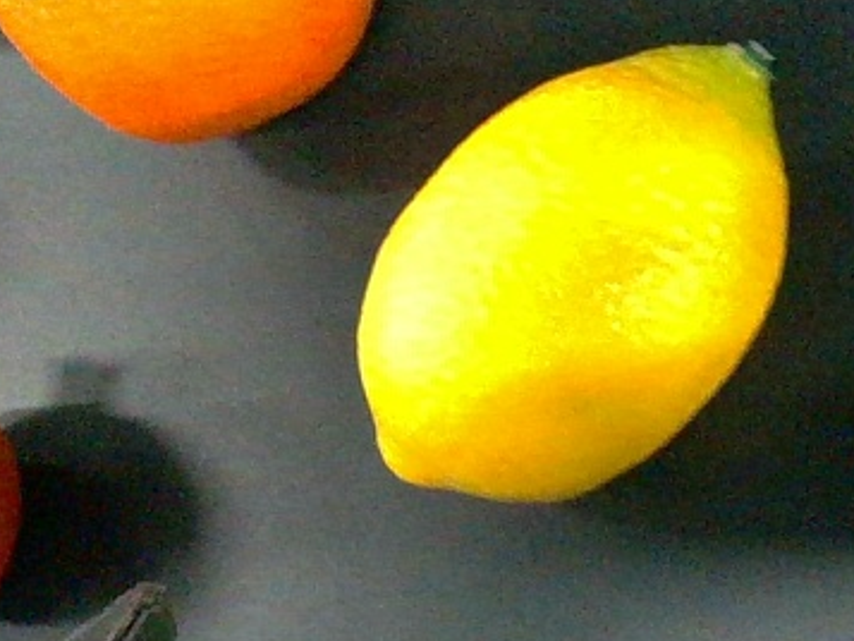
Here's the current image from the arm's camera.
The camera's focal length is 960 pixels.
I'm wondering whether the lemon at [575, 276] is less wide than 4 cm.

no

